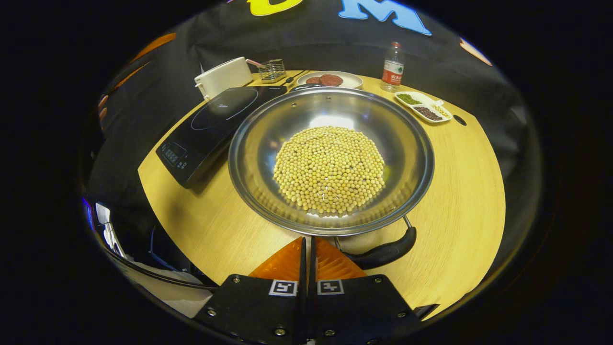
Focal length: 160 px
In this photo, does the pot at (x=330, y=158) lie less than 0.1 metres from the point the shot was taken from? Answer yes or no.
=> No
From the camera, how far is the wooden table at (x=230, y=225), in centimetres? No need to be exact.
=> Approximately 21 centimetres.
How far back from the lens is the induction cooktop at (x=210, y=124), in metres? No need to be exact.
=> I'd estimate 0.28 metres.
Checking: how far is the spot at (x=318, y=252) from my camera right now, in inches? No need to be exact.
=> Looks like 4 inches.
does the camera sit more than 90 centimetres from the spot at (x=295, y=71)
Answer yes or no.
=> No
